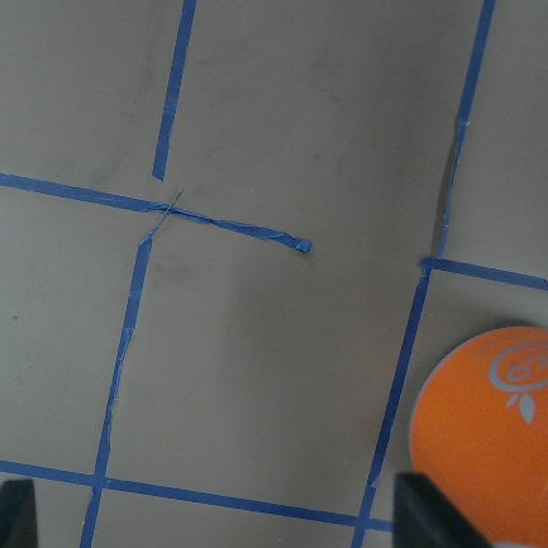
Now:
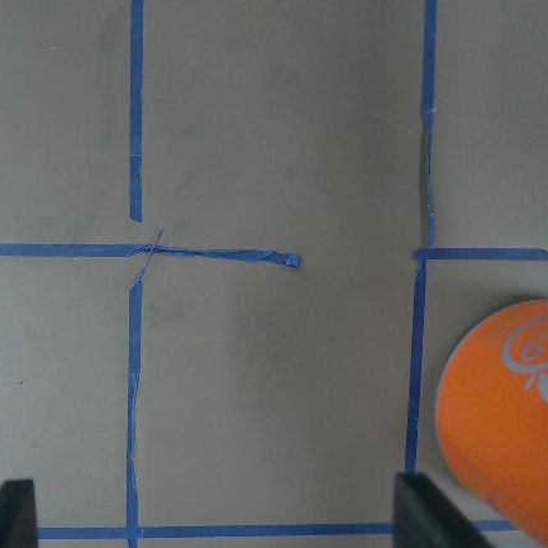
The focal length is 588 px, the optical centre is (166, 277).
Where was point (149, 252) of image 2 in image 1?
[165, 212]
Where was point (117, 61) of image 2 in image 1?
[167, 15]
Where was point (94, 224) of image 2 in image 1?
[115, 174]
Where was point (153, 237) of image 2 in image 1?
[172, 197]
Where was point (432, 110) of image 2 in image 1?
[466, 123]
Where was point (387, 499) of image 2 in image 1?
[349, 492]
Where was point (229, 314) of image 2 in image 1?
[231, 287]
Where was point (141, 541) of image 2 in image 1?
[105, 491]
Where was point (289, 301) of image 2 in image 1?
[291, 285]
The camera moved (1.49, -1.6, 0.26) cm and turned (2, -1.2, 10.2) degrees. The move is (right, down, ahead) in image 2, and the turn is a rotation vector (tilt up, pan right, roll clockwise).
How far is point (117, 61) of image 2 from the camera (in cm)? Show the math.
Same point in image 1: (167, 15)
Lens distortion: small
Corrected for the turn = (167, 15) rotated by (-2, 1.2, -10.2) degrees = (135, 42)
Disparity in y = 42 - 61 = -19 px
Pixels from centre = 42 - 277 = -235 px
Depth = (focal length * move down - pixels from centre * move ahead) / disparity = (588 * (-1.6) - (-235) * 0.26) / (-19) = (-940.8 - (-61.1)) / (-19) = -879.7 / (-19) = 46.3 cm
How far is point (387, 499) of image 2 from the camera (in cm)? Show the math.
Same point in image 1: (349, 492)
Lens distortion: small
Corrected for the turn = (349, 492) rotated by (-2, 1.2, -10.2) degrees = (403, 479)
Disparity in y = 479 - 499 = -20 px
Pixels from centre = 479 - 277 = 202 px
Depth = (focal length * move down - pixels from centre * move ahead) / disparity = (588 * (-1.6) - 202 * 0.26) / (-20) = (-940.8 - 52.52) / (-20) = -993.32 / (-20) = 49.7 cm
